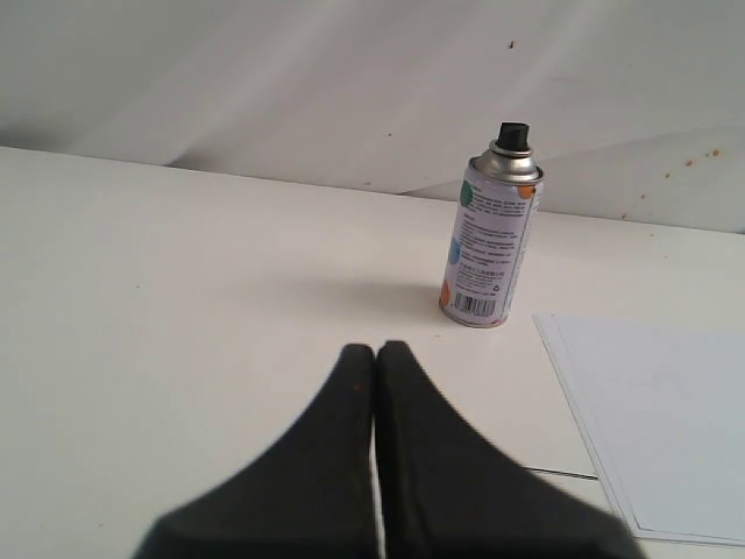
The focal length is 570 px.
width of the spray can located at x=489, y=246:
5.8 centimeters
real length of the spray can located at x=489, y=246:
16.9 centimeters
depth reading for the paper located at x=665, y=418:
40.5 centimeters
